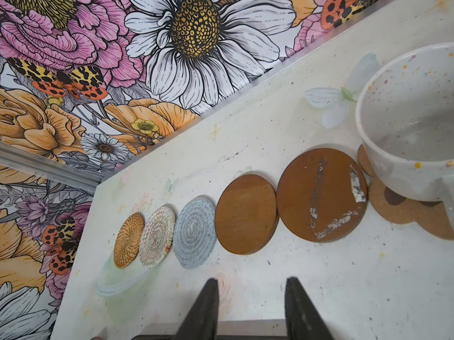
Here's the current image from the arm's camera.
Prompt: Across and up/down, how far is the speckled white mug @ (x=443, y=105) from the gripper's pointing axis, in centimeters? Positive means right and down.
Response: 17.6, -4.5

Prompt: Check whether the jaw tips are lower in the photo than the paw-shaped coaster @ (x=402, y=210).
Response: yes

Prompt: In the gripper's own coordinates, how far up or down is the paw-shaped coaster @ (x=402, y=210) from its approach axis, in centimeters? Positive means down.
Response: 4.3

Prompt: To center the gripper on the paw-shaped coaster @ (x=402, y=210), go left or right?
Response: right

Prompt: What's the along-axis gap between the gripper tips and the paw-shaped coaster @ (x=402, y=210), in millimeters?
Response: 107

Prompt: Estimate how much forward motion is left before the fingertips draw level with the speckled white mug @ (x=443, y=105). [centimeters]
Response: 13.5

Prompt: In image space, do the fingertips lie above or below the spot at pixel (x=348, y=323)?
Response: above

